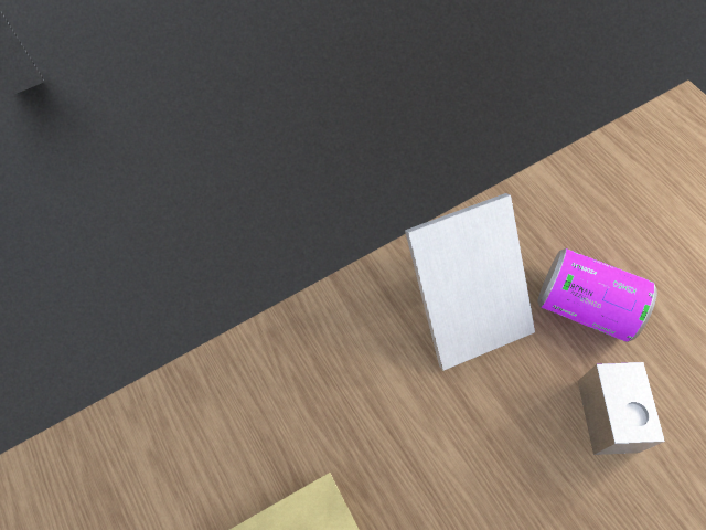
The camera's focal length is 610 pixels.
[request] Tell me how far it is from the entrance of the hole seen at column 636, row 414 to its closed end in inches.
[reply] 0.3
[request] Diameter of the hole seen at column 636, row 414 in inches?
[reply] 1.0
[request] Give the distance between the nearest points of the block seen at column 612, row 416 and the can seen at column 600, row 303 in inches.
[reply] 1.3
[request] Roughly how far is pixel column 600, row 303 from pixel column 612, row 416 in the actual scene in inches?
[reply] 4.9
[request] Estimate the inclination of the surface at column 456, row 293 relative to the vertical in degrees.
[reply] 42
